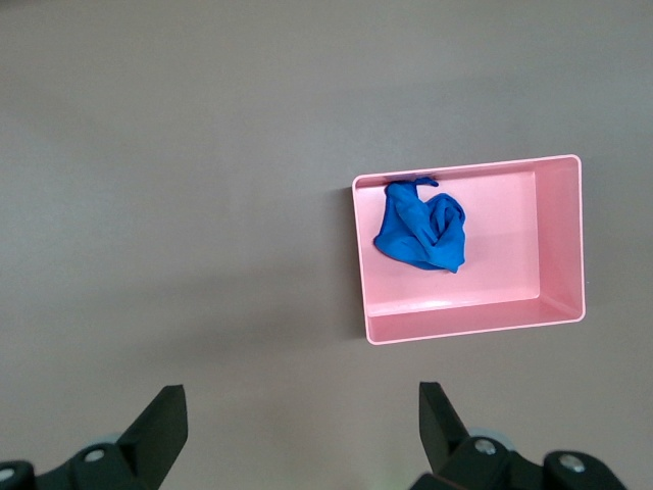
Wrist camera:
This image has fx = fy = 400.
Judging by the image, how wide do you think the cloth is? Tell me briefly. Just about 5.0 in.
Depth estimate for the cloth, please. Tell me briefly. 23.1 in, roughly.
What's the camera depth reading for the smooth pink bin? Tell me briefly. Depth: 23.8 in.
